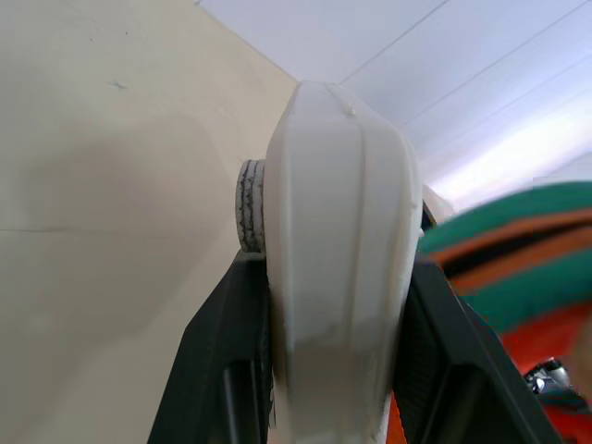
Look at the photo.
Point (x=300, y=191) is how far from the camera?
63mm.
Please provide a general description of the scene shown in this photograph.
A pale, smooth object with rounded edges is positioned between two dark gripper fingers. A plain wall occupies the left side, and a panelled surface with a bright area of light appears at the upper right. Blurred, colourful striped material is visible near the right edge.
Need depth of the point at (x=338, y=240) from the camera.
63mm.
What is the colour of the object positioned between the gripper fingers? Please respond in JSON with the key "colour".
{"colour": "white"}
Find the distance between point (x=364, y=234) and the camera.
63mm.
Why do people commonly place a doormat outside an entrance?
A doormat allows people to wipe dirt and moisture from their shoes before entering.
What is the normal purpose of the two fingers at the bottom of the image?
They are normally used for grasping and holding objects.
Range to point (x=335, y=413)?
75mm.
